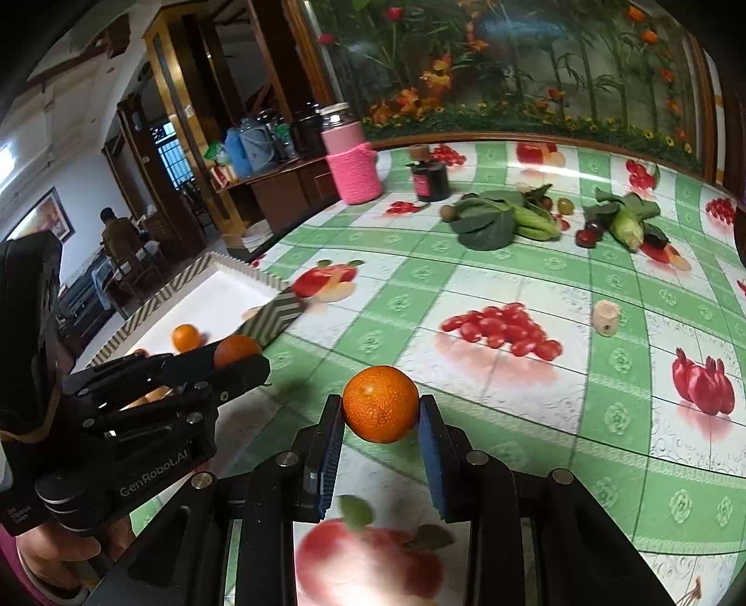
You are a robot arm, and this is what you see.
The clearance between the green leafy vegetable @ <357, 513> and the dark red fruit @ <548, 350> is 149 mm.
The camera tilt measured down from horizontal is 38 degrees.
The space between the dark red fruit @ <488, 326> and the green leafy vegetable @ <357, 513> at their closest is 145 mm.
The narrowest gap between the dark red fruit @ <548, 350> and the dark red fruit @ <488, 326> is 30 mm.
